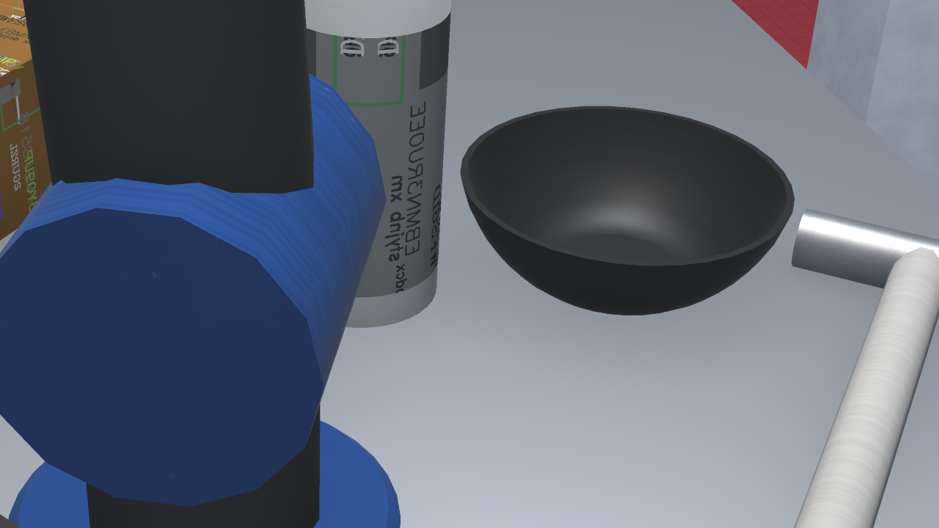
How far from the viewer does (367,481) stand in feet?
1.73

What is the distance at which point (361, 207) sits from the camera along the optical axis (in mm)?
474

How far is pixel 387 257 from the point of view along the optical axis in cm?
65.3

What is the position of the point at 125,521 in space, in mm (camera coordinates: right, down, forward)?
(-102, 76, 478)

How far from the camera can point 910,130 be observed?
242.1cm

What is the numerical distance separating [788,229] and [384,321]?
0.21m

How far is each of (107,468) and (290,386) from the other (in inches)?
2.44

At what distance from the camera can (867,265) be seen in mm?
704

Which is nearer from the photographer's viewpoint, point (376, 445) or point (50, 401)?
point (50, 401)

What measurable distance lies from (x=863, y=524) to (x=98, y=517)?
25.2cm

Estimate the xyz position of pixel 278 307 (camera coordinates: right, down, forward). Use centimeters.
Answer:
(-4.8, 1.1, 40.9)

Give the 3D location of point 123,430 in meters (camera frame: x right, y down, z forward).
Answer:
(-0.093, 0.045, 0.435)

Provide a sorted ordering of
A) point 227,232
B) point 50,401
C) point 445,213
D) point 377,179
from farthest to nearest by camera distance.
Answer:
1. point 445,213
2. point 377,179
3. point 50,401
4. point 227,232

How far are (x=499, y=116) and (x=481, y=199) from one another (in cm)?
15.0

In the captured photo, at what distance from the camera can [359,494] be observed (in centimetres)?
52.2

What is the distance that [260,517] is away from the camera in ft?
1.57

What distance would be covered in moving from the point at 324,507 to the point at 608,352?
0.603 ft

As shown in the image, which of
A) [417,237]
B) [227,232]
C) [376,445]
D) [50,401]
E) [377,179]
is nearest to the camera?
[227,232]

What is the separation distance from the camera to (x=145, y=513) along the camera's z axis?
470mm

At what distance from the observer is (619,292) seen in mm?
645

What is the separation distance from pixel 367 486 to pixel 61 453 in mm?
117

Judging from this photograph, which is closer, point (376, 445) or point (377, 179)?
point (377, 179)
